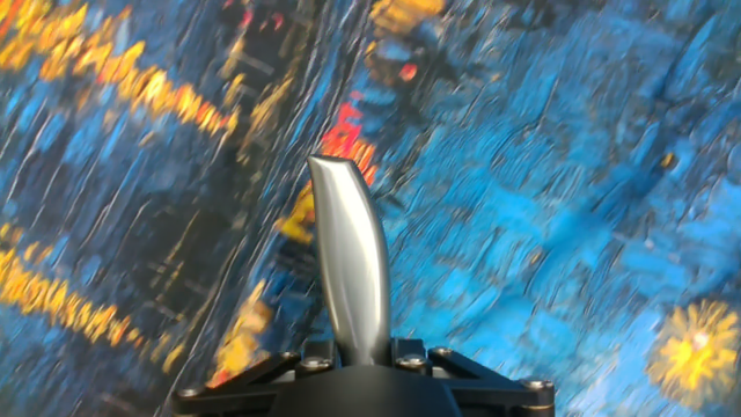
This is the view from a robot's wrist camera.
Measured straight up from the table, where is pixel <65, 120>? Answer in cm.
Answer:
About 0.0 centimetres.
